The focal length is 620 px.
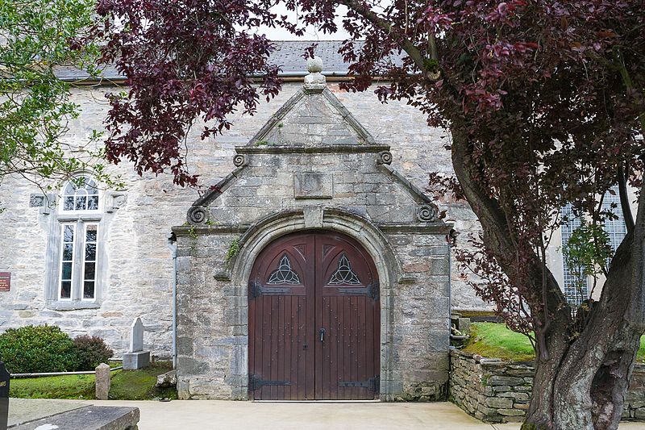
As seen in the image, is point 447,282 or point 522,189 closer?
point 522,189

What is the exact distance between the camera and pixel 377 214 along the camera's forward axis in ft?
30.8

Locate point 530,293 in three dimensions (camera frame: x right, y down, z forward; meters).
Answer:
(1.73, 0.65, 5.13)

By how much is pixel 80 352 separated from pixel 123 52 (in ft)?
26.6

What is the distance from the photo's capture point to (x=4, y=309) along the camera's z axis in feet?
43.0

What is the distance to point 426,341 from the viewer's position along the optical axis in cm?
906

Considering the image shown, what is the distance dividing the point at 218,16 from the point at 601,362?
4416 millimetres

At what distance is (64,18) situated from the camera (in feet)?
26.1

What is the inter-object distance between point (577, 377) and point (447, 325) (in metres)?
4.27

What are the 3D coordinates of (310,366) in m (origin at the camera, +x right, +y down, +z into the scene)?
(-0.19, 2.27, 9.27)

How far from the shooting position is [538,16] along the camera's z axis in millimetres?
4543

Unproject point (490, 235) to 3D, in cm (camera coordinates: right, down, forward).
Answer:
(148, 18, 546)

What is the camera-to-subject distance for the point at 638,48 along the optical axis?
190 inches

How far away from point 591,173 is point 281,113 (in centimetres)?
530

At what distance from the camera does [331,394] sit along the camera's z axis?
364 inches

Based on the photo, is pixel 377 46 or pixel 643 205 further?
pixel 377 46

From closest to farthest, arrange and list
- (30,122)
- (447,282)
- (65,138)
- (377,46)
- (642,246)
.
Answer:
(642,246)
(377,46)
(30,122)
(447,282)
(65,138)

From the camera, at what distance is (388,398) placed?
902 cm

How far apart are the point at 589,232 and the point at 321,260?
4.78 m

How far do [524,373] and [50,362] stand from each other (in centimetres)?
860

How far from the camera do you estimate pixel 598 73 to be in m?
5.14

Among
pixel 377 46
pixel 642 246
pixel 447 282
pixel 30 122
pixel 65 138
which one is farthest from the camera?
pixel 65 138
